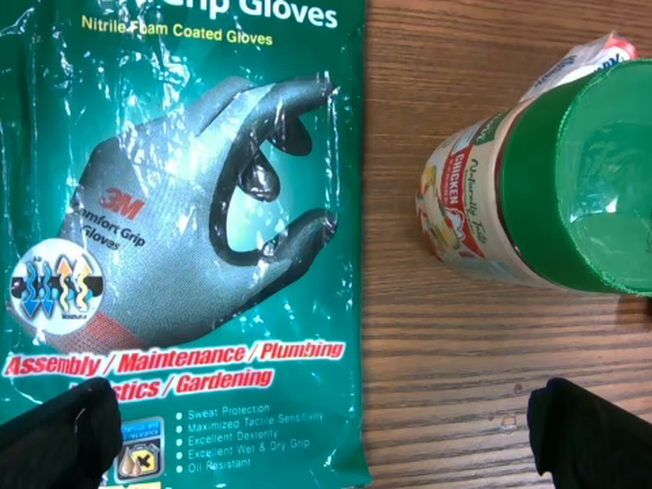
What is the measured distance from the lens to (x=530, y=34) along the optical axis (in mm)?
208

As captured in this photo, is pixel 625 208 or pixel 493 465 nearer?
pixel 625 208

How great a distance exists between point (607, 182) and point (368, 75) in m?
0.108

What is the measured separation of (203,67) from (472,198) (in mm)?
105

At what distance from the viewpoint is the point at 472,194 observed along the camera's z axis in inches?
5.70

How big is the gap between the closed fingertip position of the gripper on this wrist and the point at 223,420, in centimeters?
7.9

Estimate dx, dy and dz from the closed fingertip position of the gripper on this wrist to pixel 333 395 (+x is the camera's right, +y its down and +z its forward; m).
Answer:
(0.003, 0.025, 0.076)

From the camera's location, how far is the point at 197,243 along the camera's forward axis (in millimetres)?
159

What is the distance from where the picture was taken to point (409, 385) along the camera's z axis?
0.194m

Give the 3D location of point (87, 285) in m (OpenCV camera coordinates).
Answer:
(-0.080, 0.014, 0.149)

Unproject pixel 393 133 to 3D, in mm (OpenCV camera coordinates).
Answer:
(29, -48, 192)

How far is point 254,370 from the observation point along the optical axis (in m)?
0.163

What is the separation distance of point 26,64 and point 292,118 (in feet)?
0.296

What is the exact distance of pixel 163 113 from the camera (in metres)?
0.155

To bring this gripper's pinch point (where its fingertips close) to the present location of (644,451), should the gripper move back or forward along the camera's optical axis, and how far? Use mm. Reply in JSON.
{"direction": "back", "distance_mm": 30}

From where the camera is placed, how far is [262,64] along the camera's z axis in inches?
6.37

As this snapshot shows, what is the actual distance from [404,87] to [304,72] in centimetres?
5.0

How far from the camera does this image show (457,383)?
199mm

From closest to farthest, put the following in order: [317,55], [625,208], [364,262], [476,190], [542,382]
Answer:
[625,208], [476,190], [317,55], [364,262], [542,382]

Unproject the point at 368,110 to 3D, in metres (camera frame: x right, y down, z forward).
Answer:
(0.018, -0.058, 0.190)

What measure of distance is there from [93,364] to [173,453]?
41 mm

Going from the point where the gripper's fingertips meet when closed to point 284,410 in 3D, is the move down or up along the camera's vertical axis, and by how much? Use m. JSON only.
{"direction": "down", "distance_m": 0.029}

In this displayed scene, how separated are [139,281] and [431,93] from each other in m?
0.144

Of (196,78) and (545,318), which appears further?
(545,318)

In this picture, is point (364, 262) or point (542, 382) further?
point (542, 382)

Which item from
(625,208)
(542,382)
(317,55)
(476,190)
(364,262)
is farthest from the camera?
(542,382)

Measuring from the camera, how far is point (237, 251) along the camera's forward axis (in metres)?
0.162
